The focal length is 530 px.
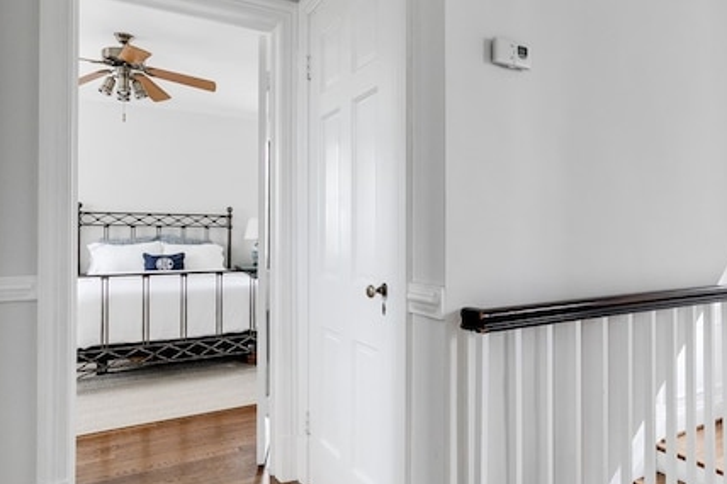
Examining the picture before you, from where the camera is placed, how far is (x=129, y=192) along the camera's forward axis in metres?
6.02

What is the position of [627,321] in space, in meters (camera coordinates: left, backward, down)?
(-0.91, -1.77, 0.27)

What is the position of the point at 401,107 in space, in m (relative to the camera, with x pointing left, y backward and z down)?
(-0.12, -1.64, -0.43)

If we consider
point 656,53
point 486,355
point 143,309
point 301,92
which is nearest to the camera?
point 486,355

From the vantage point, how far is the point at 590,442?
5.74ft

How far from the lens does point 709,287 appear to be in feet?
5.98

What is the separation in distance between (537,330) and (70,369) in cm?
172

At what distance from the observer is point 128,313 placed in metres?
4.02

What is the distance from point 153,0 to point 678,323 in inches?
95.2

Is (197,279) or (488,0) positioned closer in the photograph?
(488,0)

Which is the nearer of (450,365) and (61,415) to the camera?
(450,365)

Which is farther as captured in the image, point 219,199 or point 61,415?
point 219,199

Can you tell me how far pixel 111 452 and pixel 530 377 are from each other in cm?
225

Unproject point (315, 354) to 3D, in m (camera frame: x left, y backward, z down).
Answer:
(0.20, -2.35, 0.49)

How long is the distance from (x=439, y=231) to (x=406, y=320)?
33 cm

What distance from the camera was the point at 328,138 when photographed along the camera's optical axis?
2.20 m

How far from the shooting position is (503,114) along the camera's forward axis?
1.55m

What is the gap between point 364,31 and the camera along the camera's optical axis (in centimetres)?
189

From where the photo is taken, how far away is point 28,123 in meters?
1.97

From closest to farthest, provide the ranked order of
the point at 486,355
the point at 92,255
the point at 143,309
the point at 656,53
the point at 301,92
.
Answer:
the point at 486,355
the point at 656,53
the point at 301,92
the point at 143,309
the point at 92,255

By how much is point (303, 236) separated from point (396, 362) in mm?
896

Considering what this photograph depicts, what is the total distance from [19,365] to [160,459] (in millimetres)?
987

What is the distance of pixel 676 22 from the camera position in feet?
6.34
